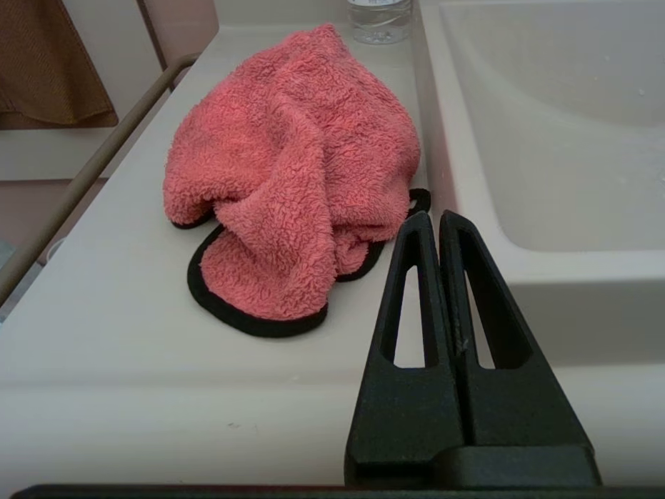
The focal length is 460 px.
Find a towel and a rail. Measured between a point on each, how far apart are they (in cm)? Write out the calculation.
Towel: pixel (293, 164), depth ≈ 21.0 cm
Rail: pixel (66, 206), depth ≈ 32.2 cm
Difference in the image plane ≈ 18.5 cm
Depth difference = 32.2 - 21.0 = 11.2 cm
Distance = sqrt(difference in the image plane^2 + depth difference^2) = sqrt(18.5^2 + 11.2^2) = 21.6 cm
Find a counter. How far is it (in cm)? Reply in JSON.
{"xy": [116, 357], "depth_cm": 20.8}
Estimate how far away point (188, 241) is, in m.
0.265
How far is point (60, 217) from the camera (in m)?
0.317
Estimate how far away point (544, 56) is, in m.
0.445
